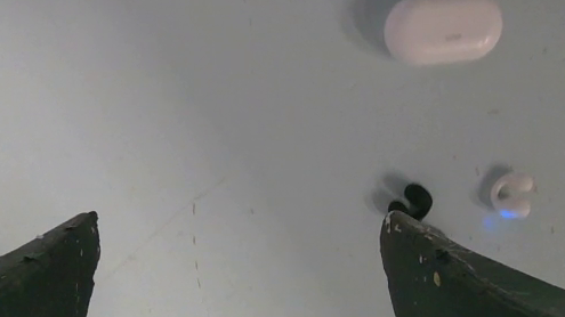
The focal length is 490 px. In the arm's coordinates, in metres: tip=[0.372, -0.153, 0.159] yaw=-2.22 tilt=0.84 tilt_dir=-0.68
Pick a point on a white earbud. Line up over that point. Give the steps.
White earbud: at (513, 184)
Going straight down, the gripper lands at: (233, 186)
Offset right in the image ≈ 0.171 m
Offset up in the image ≈ 0.001 m
Image right, in the arm's axes = (cos(yaw), sin(yaw)) = (cos(-2.22), sin(-2.22)) = (-0.605, -0.797)
Image up, in the arm's axes = (-sin(yaw), cos(yaw)) = (0.797, -0.605)
Move = offset right × image right + offset up × image up = 0.171 × (-0.605, -0.797) + 0.001 × (0.797, -0.605) = (-0.103, -0.137) m
Target = tip + move = (0.372, -0.153) + (-0.103, -0.137) = (0.269, -0.290) m
Length of the move = √((-0.103)² + (-0.137)²) = 0.171 m
Lined up to begin with (within 0.02 m)? 0.171 ≥ 0.02, so no
